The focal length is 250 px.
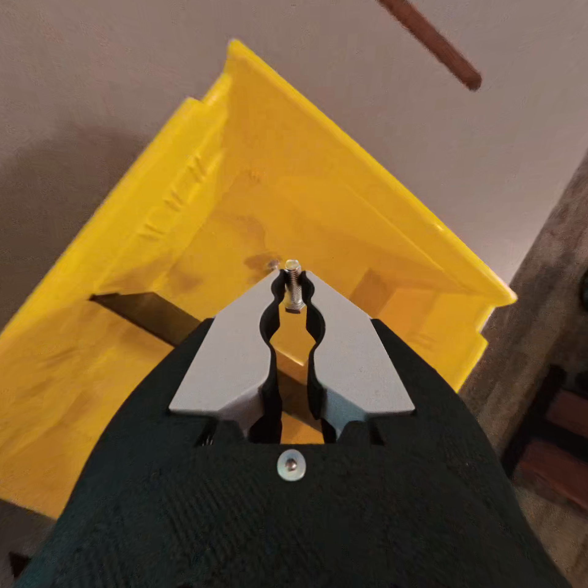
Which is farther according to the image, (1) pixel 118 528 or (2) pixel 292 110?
(2) pixel 292 110

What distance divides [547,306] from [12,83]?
5.441 ft

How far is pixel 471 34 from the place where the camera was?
245 millimetres

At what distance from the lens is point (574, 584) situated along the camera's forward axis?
4.384 feet

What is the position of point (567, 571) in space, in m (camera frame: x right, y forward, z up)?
(1.455, 1.314, -1.479)

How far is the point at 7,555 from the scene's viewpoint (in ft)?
0.68

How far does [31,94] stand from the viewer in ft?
0.60

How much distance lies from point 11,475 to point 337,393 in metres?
0.23

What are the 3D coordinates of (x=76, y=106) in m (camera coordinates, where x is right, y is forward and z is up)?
(-0.167, 0.190, 0.144)

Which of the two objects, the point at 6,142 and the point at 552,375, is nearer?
the point at 6,142

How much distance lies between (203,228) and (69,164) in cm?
10.8

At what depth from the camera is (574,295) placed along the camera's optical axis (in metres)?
1.14

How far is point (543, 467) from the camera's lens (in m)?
1.06

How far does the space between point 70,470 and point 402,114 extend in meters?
0.41

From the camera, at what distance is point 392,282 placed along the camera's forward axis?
0.24 m

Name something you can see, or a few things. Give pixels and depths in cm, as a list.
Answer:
- yellow bin (334, 197): 17.3 cm
- silver bolt (292, 294): 14.5 cm

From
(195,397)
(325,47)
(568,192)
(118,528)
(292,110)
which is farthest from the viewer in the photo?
(568,192)

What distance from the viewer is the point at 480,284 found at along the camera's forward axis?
159mm
